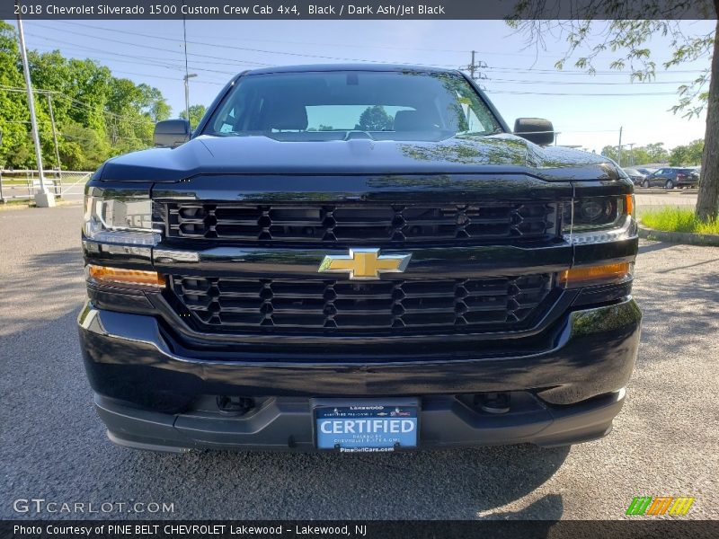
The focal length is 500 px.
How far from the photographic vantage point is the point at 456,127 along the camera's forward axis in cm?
290

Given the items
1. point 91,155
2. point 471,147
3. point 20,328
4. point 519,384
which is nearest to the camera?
point 519,384

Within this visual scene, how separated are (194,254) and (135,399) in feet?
1.90

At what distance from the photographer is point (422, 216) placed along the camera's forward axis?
5.73 ft

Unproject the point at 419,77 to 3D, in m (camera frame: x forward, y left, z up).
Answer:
(3.36, -0.40, 1.30)

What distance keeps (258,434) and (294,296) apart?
499 mm

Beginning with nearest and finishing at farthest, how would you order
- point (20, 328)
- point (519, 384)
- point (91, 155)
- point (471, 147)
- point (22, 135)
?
point (519, 384) < point (471, 147) < point (20, 328) < point (22, 135) < point (91, 155)

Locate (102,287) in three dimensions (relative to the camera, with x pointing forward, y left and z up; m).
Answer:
(1.81, 0.94, -0.06)

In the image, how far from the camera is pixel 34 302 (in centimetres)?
509

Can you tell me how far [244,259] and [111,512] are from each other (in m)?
1.21

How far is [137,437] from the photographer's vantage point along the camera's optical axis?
1854 millimetres

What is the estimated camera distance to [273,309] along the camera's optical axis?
1766 mm

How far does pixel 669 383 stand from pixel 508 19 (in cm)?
851

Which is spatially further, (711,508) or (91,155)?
(91,155)

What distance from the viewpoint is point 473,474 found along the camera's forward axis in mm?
2242

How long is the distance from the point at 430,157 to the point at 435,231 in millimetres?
319

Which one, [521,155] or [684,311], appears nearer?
[521,155]

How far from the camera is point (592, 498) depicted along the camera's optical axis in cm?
209

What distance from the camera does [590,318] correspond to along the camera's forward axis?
182 centimetres

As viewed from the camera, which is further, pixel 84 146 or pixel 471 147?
pixel 84 146

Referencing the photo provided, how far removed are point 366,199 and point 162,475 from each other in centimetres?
156

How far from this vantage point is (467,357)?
68.9 inches

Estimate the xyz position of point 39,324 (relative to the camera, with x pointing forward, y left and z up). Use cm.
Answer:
(438, 282, -49)
